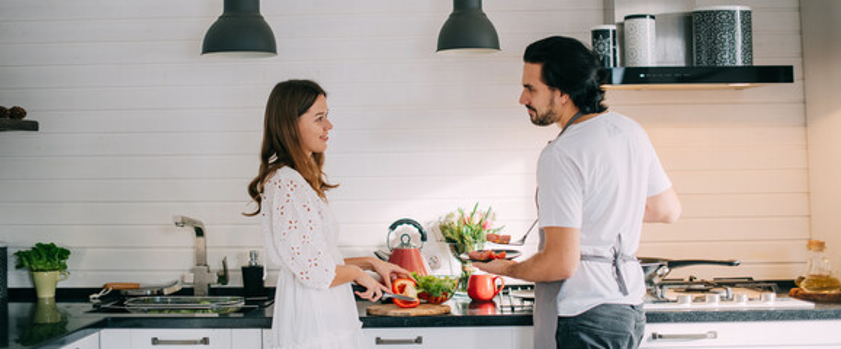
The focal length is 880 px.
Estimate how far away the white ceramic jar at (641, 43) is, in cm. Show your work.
Edges: (639, 14), (639, 66)
Physical span: about 20.1 cm
Span in pixels = 66 - 14 = 52 px
Depth = focal length * physical span / span in pixels = 880 * 20.1 / 52 = 340.2 cm
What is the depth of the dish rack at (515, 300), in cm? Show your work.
Edges: (497, 300), (534, 300)
Physical span: about 13.9 cm
Span in pixels = 534 - 497 = 37 px
Depth = focal length * physical span / span in pixels = 880 * 13.9 / 37 = 330.6 cm
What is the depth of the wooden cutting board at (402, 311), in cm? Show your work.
Edges: (365, 310), (451, 309)
Physical span: about 30.2 cm
Span in pixels = sqrt((451 - 365)^2 + (310 - 309)^2) = 86 px
Depth = focal length * physical span / span in pixels = 880 * 30.2 / 86 = 309.0 cm
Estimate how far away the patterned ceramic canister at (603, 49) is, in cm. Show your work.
Edges: (603, 24), (608, 68)
Physical span: about 16.8 cm
Span in pixels = sqrt((608 - 603)^2 + (68 - 24)^2) = 44 px
Depth = focal length * physical span / span in pixels = 880 * 16.8 / 44 = 336.0 cm
